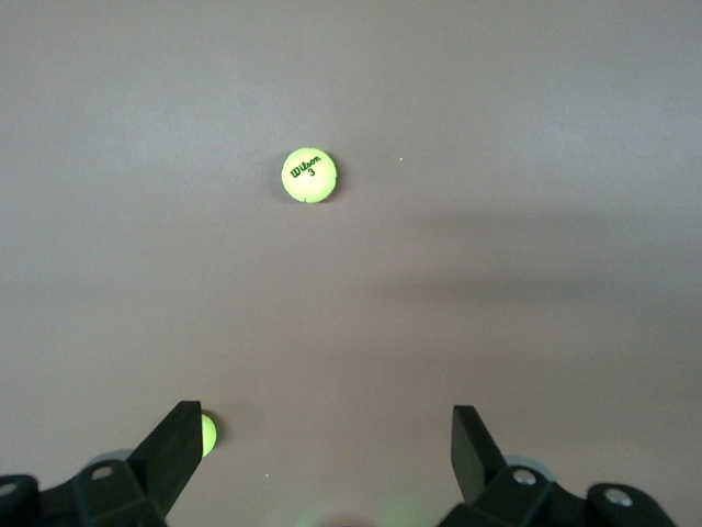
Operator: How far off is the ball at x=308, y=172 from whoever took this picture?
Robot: About 515 millimeters.
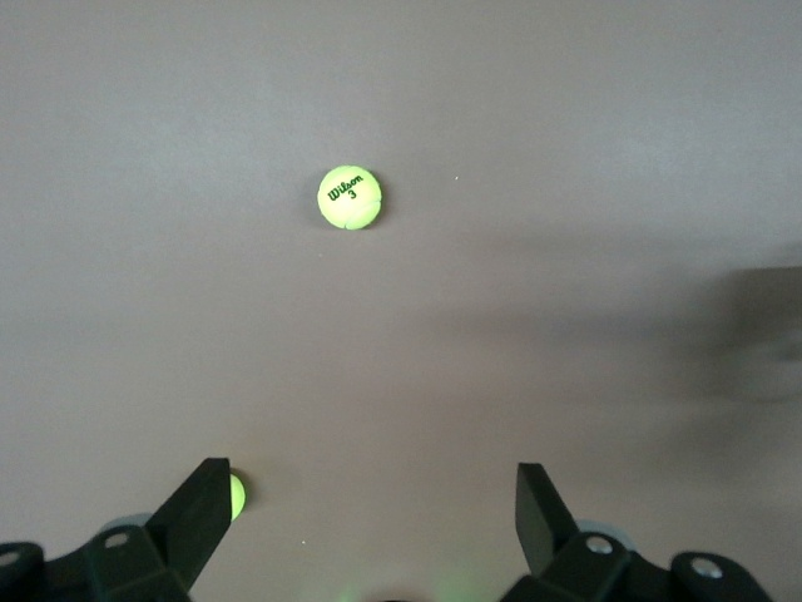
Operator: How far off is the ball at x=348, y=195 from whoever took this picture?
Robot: About 506 millimeters.
